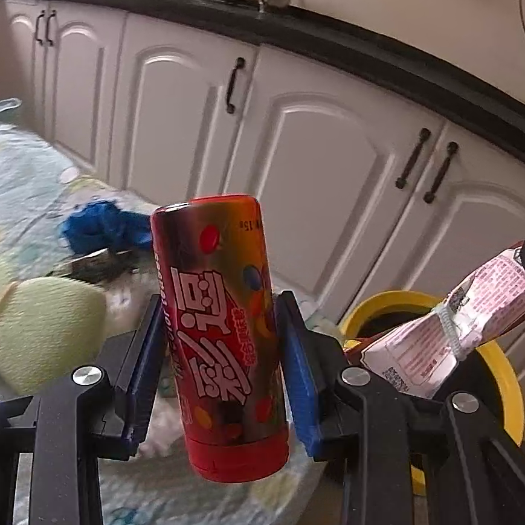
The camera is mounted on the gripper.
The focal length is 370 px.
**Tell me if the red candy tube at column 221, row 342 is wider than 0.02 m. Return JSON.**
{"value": true}

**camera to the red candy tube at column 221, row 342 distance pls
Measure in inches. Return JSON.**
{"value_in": 3.8}

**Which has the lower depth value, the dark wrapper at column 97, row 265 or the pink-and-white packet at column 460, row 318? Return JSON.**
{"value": "pink-and-white packet"}

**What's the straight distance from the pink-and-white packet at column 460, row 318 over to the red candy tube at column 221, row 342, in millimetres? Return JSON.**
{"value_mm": 126}

